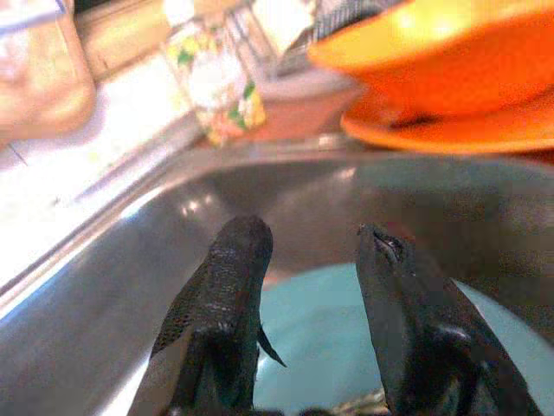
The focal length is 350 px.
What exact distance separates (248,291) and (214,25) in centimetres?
36.2

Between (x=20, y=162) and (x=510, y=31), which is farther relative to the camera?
(x=20, y=162)

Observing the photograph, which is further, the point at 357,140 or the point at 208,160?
the point at 208,160

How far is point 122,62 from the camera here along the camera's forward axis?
1.412 feet

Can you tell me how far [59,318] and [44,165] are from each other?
0.553 ft

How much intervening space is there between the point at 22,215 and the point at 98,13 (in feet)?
0.887

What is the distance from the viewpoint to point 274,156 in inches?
12.25

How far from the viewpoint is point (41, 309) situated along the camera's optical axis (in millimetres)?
295

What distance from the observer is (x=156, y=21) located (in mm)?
461

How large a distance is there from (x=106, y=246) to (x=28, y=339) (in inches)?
3.71

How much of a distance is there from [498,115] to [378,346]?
175mm

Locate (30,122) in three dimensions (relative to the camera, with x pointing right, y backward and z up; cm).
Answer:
(-24.9, -34.6, 8.8)

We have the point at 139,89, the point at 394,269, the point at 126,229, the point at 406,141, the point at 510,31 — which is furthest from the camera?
the point at 139,89

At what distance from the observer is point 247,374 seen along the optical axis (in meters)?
0.065

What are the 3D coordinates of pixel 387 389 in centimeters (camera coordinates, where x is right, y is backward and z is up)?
(2.3, -7.3, -3.8)

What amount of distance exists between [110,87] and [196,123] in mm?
108

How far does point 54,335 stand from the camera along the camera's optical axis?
299mm

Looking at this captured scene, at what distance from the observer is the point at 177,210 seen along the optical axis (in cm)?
36.1

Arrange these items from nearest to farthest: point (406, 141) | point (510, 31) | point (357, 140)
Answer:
point (510, 31), point (406, 141), point (357, 140)

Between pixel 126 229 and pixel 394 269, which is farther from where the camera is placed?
pixel 126 229

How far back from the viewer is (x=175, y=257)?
14.51 inches

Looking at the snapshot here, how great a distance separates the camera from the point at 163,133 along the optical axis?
454mm

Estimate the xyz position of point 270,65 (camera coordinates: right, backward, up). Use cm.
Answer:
(-1.3, -51.2, 21.3)
